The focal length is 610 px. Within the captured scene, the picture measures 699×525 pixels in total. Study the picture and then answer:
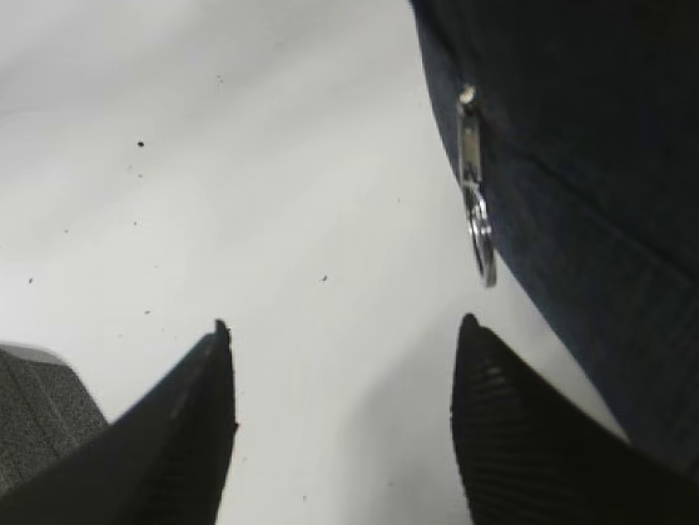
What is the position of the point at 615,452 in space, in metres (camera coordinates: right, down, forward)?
(0.033, 0.024, 0.078)

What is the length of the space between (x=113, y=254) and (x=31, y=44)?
19.7 cm

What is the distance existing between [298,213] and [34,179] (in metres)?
0.145

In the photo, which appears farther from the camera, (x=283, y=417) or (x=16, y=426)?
(x=16, y=426)

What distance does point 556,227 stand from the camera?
0.107 metres

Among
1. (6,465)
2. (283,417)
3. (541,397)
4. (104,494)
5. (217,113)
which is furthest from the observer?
(6,465)

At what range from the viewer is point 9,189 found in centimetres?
29.3

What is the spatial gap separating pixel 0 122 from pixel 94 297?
0.153 m

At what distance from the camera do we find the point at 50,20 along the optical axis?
375mm

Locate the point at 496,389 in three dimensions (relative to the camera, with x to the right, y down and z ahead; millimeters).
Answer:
(22, 19, 95)

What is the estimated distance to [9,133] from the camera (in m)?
0.321

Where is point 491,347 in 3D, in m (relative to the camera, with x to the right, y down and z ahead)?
(0.025, 0.015, 0.107)

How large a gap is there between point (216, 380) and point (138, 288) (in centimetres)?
14.1

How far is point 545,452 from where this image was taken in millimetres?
78

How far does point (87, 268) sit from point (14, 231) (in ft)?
0.176

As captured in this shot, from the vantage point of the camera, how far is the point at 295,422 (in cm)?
18.8

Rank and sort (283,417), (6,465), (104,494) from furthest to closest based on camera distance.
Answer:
(6,465)
(283,417)
(104,494)

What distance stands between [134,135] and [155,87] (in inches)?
1.27

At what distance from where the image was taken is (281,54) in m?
0.287

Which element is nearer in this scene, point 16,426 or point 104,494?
point 104,494

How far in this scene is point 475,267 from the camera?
19.6cm

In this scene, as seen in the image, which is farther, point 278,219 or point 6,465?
point 6,465

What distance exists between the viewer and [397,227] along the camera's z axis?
214mm
